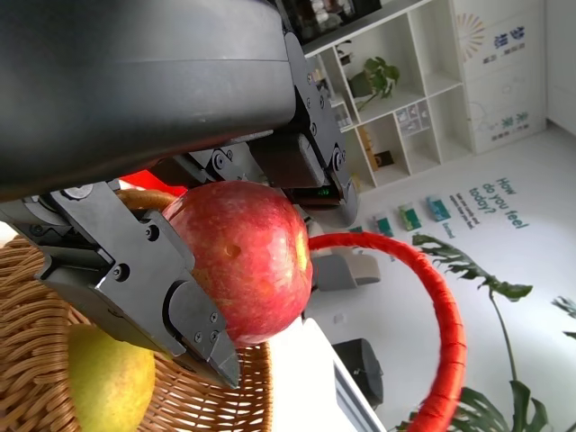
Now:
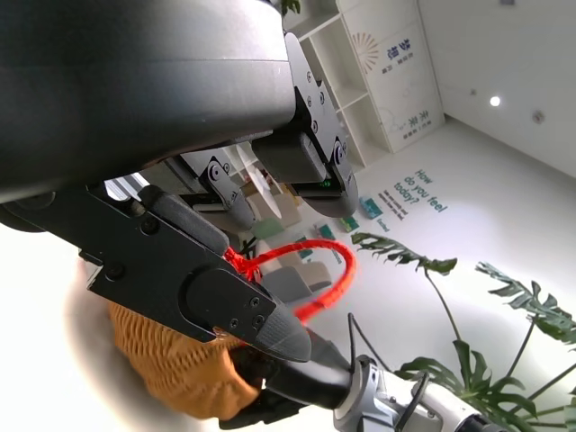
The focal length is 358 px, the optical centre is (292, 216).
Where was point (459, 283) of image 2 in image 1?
[528, 314]
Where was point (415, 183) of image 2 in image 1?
[495, 191]
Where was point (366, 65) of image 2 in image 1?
[466, 51]
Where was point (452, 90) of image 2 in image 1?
[564, 92]
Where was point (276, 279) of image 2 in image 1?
[323, 265]
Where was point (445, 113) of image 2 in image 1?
[548, 118]
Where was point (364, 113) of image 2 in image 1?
[451, 106]
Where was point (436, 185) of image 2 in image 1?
[519, 198]
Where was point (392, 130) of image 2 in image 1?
[481, 128]
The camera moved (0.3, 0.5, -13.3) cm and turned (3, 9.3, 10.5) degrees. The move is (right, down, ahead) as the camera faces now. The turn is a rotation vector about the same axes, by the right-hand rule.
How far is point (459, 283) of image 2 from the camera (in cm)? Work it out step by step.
Match in image 1: (528, 314)
Lens distortion: small
Without the rotation = (528, 314) rotated by (-3, -9.3, -10.5) degrees = (468, 288)
Shift in x = 468 - 459 = 9 px, too small to triangulate
Depth by eye ≈ 281.8 cm
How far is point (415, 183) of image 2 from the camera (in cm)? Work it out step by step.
Match in image 1: (495, 191)
Lens distortion: small
Without the rotation = (495, 191) rotated by (-3, -9.3, -10.5) degrees = (418, 182)
Shift in x = 418 - 415 = 3 px, too small to triangulate
Depth by eye ≈ 375.5 cm
